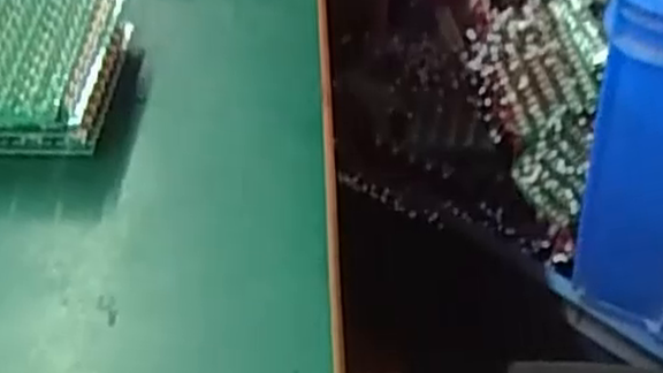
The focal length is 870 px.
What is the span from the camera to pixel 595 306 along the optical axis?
742 mm

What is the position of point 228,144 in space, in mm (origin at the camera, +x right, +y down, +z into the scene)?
(-43, -18, 377)

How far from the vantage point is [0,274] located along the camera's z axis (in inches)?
13.60

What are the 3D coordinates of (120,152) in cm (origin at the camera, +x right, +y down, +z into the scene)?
(-9.0, -1.5, 38.4)

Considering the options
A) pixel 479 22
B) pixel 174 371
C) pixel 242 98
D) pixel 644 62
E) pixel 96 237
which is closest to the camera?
pixel 174 371

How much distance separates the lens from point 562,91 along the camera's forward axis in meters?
0.76

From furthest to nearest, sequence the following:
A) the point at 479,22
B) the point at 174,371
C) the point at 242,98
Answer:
the point at 479,22
the point at 242,98
the point at 174,371

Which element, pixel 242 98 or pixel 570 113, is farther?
pixel 570 113

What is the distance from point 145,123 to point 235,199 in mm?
64

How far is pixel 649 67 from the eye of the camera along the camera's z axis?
52.1cm

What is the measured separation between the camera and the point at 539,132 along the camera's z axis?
77.7 centimetres

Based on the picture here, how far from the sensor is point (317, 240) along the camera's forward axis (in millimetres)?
345

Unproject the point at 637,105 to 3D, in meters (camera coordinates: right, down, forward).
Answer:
(0.199, -0.053, 0.550)

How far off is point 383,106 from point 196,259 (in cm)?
53.6

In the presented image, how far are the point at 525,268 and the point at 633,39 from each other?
0.34 metres

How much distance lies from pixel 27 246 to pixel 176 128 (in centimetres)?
7.9

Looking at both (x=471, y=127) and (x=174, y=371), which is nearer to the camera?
(x=174, y=371)

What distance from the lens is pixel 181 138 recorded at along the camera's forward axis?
384 millimetres

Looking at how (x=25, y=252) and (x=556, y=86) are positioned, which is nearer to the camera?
(x=25, y=252)

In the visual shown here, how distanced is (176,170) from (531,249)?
50.7cm

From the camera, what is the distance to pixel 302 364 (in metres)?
0.31

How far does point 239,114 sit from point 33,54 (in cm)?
8.8

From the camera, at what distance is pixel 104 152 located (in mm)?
383
